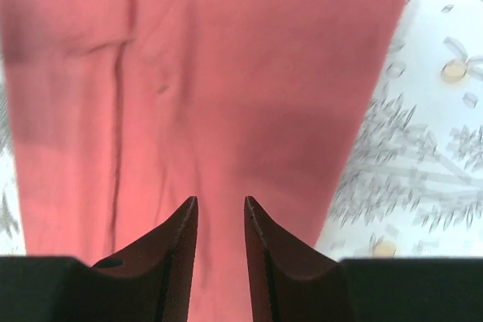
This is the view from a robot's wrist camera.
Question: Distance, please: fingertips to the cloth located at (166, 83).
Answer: 8.7 cm

